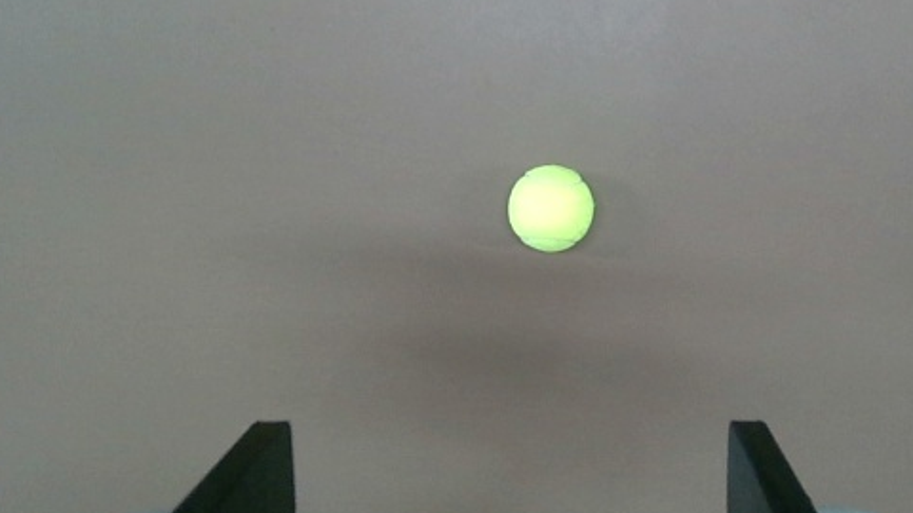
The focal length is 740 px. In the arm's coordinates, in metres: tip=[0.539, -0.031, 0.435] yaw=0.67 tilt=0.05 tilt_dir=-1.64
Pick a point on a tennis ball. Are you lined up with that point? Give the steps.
Tennis ball: at (550, 208)
Going straight down, the gripper lands at: (562, 172)
Offset right in the image ≈ -0.009 m
Offset up in the image ≈ -0.025 m
Image right, in the arm's axes = (cos(yaw), sin(yaw)) = (cos(0.67), sin(0.67)) = (0.784, 0.621)
Image up, in the arm's axes = (-sin(yaw), cos(yaw)) = (-0.621, 0.784)
Move = offset right * image right + offset up * image up = -0.009 * (0.784, 0.621) + (-0.025) * (-0.621, 0.784) = (0.008, -0.025) m
Target = tip + move = (0.539, -0.031) + (0.008, -0.025) = (0.547, -0.056) m
Length of the move = sqrt(0.008^2 + (-0.025)^2) = 0.026 m
Lined up (within 0.02 m)? 0.026 >= 0.02, so no
